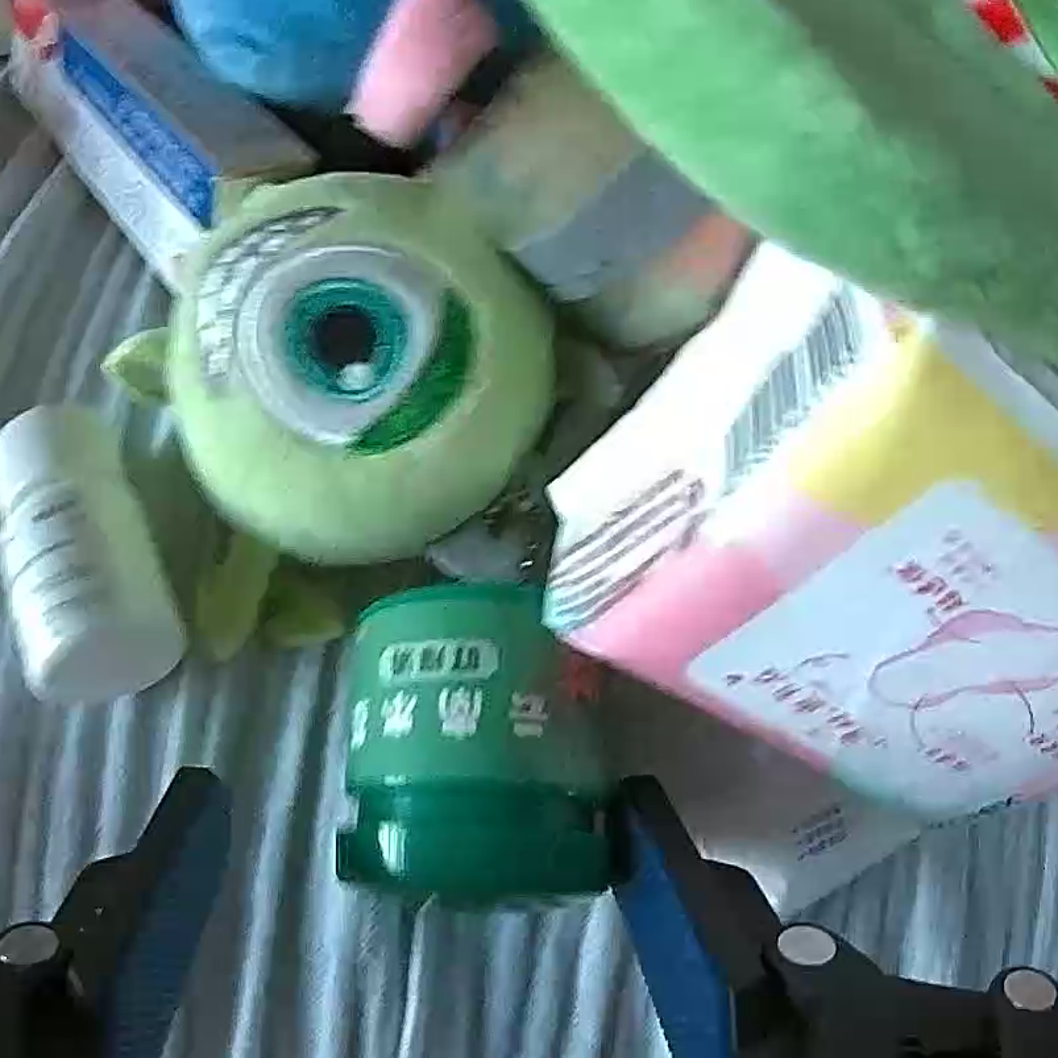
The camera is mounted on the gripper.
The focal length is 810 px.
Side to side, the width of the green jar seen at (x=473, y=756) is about 3.3 cm.
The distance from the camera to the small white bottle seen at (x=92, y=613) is 11.9 cm.
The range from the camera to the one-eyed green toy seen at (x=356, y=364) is 11.1 cm.
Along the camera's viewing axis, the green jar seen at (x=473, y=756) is 9.9 cm out.
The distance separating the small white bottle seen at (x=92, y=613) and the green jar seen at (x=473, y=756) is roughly 6.2 cm.
